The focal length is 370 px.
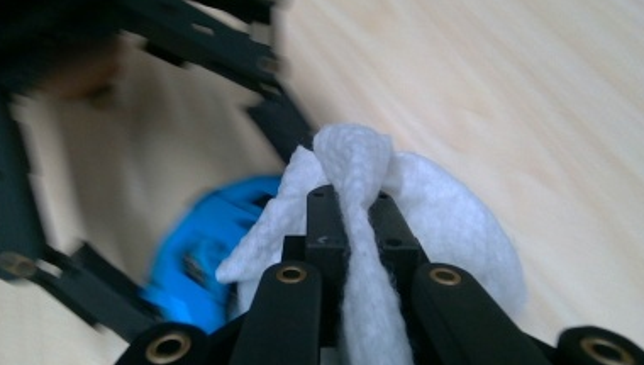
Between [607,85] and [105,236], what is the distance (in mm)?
229

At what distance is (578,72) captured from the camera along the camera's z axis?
0.178 m

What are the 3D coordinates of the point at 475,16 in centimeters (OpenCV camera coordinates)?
(8.0, -8.7, 19.6)

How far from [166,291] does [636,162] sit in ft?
0.616

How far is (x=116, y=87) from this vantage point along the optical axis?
17.6 cm

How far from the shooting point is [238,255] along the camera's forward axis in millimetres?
98

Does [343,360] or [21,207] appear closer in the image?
[343,360]

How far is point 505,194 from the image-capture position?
0.149 meters

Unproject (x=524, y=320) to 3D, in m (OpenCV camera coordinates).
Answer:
(0.070, 0.047, 0.128)

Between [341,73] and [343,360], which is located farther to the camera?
[341,73]

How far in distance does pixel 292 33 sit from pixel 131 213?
0.118 meters

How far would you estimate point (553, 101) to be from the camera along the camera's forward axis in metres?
0.170

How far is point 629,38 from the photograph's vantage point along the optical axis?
0.187 m

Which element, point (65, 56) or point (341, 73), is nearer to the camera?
point (65, 56)

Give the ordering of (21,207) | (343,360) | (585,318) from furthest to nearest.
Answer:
(585,318) → (21,207) → (343,360)

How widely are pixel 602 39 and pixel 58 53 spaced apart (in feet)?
0.756

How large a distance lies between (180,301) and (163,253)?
1.9 centimetres

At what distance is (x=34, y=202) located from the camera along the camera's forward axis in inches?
3.55

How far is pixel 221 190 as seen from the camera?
0.135 metres

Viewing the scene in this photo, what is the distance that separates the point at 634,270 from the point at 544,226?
1.26 inches

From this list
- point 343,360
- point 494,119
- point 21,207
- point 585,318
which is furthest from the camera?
point 494,119

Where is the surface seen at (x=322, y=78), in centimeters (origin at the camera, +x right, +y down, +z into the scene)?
(0.0, -4.9, 17.7)

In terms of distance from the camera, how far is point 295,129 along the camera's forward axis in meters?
0.125
